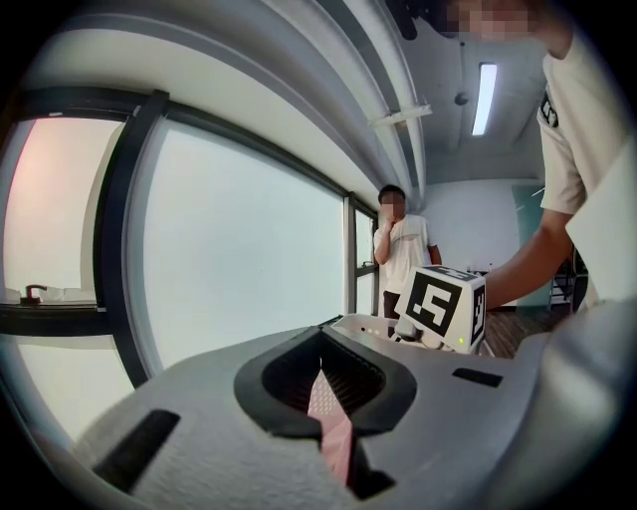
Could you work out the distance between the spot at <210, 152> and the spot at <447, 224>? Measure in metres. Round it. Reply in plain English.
The estimated distance from the spot at <447, 224> to the spot at <210, 152> is 3.5 m.

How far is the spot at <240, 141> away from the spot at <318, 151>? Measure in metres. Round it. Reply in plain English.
Taking depth into account, the spot at <240, 141> and the spot at <318, 151> are 0.5 m apart.

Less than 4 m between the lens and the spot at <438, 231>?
yes

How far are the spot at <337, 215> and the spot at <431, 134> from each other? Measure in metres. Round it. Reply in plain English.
In the real scene, the spot at <337, 215> and the spot at <431, 134> are separated by 2.7 m, point to point.

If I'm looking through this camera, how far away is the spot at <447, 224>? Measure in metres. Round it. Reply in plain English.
The spot at <447, 224> is at a depth of 2.3 m.

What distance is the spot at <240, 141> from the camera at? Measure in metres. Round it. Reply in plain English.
From the lens, the spot at <240, 141> is about 0.6 m away.

